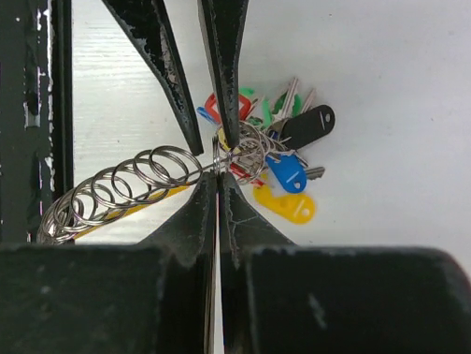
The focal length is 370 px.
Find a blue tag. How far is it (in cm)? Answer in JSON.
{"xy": [289, 171], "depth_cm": 25.2}
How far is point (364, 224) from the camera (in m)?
0.27
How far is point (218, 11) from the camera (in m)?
0.11
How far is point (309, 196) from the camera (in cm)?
26.5
